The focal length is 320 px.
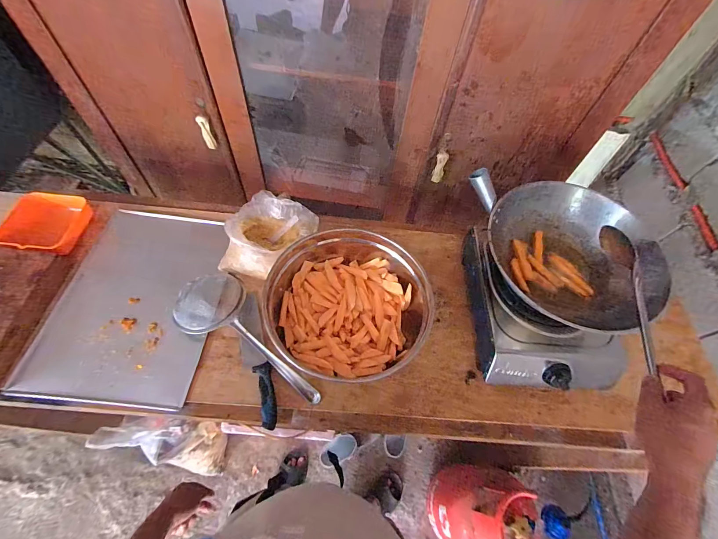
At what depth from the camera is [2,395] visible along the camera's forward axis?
0.628 metres

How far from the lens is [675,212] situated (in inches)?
52.23

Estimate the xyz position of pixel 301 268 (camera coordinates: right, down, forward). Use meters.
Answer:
(-0.125, -0.001, 0.708)

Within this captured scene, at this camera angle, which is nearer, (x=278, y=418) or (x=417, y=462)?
(x=278, y=418)

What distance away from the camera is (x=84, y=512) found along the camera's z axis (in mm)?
1389

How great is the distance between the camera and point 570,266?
714 mm

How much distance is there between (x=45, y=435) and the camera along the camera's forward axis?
1517 mm

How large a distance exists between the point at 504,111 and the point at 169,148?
1.059 metres

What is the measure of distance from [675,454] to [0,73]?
283.1 centimetres

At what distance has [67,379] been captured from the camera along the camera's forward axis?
2.224ft

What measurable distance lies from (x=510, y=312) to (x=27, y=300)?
101.6 centimetres

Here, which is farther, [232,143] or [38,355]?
[232,143]

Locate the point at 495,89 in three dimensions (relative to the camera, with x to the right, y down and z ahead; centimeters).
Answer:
(32.8, -43.3, 78.0)

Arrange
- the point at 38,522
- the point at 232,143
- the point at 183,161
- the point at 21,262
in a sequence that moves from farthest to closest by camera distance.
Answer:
the point at 38,522 > the point at 183,161 > the point at 232,143 > the point at 21,262

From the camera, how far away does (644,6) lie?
62.2 cm

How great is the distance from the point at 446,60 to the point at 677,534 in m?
0.848

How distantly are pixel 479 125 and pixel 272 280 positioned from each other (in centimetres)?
67.2

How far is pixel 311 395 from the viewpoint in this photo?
0.661m

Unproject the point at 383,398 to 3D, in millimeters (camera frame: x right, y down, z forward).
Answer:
(52, 269, 678)

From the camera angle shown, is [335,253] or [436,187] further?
[436,187]

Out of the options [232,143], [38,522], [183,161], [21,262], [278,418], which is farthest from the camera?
[38,522]

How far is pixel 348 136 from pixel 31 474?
1.987 metres

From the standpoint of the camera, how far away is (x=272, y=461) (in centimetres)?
144.1
